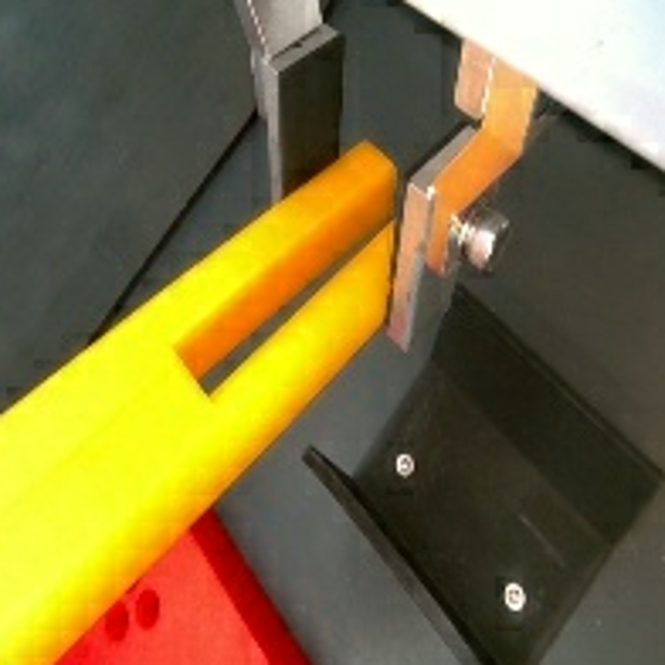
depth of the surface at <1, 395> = 39.0 cm
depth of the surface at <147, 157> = 39.3 cm
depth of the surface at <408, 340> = 14.1 cm
